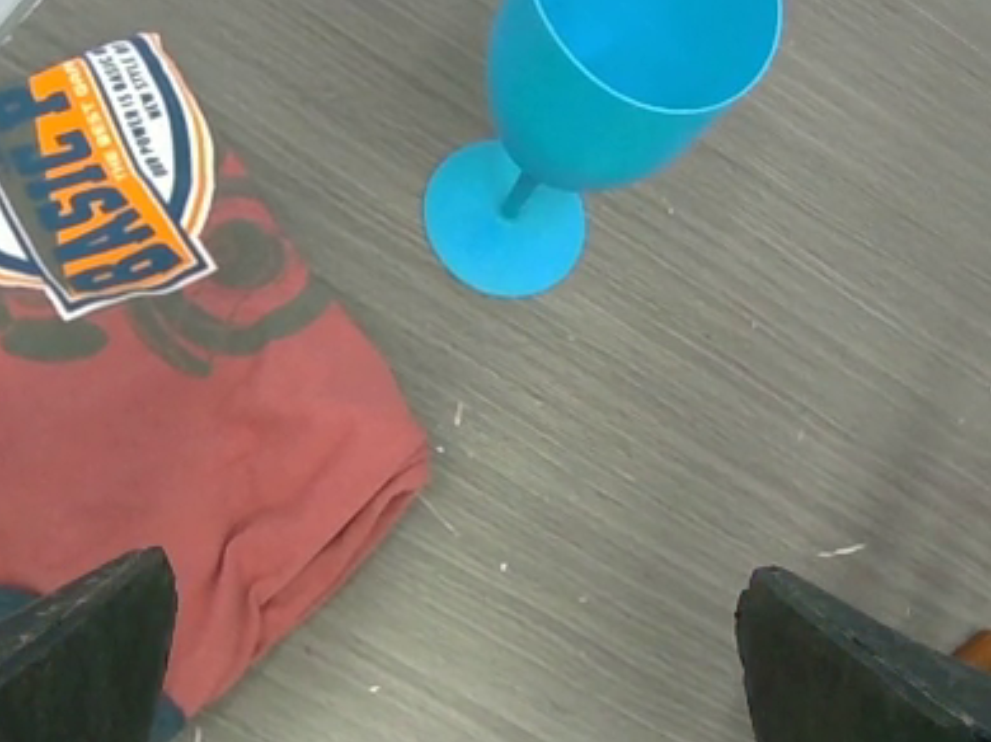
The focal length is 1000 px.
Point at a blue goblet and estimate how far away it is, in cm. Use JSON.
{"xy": [639, 19], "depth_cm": 35.0}
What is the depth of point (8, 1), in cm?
42.5
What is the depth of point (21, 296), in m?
0.351
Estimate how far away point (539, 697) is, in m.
0.409
